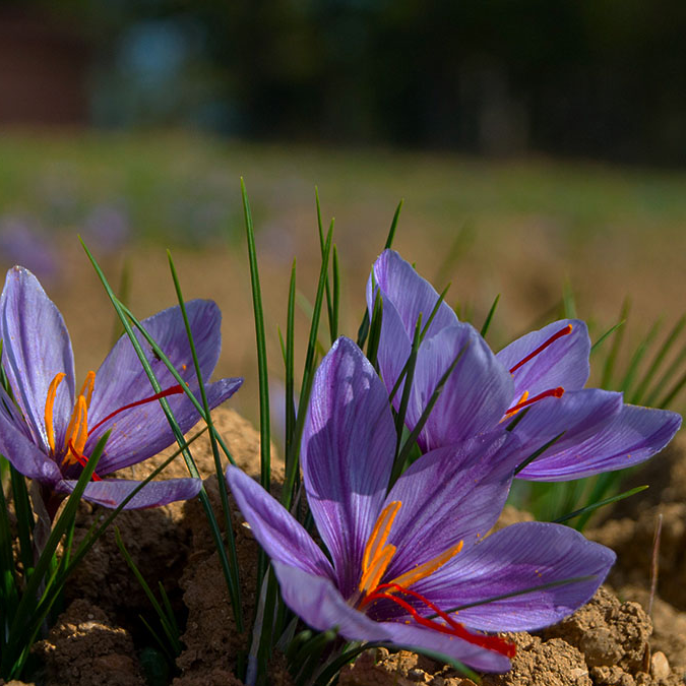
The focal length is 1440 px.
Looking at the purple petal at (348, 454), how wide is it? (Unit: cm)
~1.5cm
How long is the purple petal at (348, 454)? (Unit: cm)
~4.1cm
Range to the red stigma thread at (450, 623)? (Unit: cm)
~21.6cm
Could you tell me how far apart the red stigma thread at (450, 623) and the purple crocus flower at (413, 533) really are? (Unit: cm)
~2.4cm
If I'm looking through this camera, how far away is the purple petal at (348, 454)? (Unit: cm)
~23.6cm
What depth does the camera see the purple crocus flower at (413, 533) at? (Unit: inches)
~9.3in
